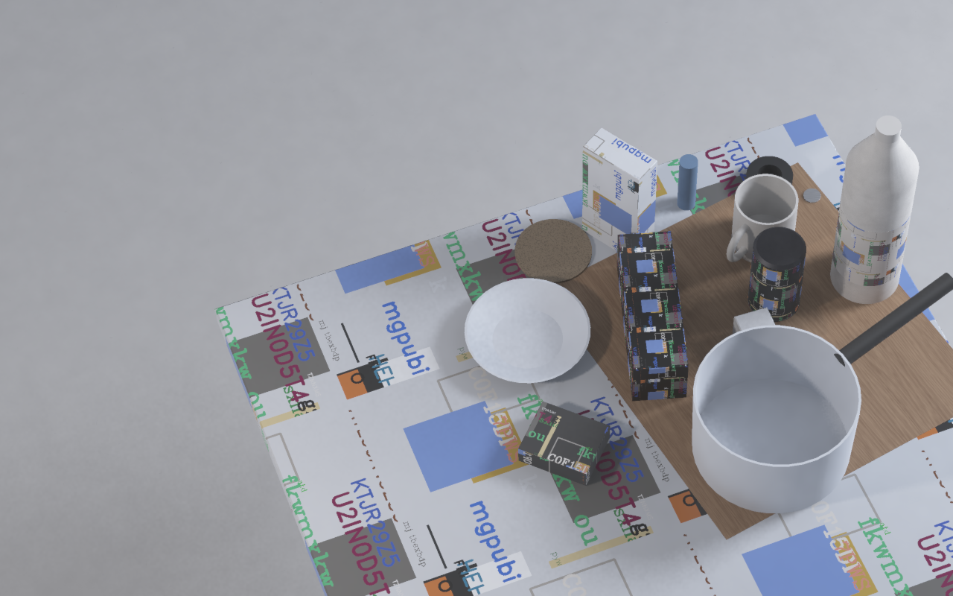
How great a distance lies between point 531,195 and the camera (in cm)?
435.8

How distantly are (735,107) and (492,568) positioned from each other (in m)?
1.506

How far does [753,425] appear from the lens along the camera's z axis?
10.669 ft

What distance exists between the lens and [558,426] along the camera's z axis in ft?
10.596

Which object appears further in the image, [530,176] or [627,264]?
[530,176]

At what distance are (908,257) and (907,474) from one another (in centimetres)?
110.5

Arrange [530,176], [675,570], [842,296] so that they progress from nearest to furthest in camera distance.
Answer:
[675,570] → [842,296] → [530,176]

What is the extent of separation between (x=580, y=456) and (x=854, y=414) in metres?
0.334

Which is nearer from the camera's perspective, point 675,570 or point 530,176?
point 675,570

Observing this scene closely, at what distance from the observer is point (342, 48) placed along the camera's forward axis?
454.8cm

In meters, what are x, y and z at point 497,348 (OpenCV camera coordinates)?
(0.027, 0.063, 3.328)

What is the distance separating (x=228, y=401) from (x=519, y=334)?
931mm

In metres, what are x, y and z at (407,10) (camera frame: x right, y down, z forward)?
(-0.120, -0.500, 4.593)

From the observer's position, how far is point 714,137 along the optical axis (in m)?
4.416

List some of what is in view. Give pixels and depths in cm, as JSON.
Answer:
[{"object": "cylinder", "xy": [687, 182], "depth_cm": 339.5}, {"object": "mug", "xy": [760, 211], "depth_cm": 342.9}]

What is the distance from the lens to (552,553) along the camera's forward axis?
3.164 m

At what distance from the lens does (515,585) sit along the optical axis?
3.141m

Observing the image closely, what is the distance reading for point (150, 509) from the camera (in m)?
4.041
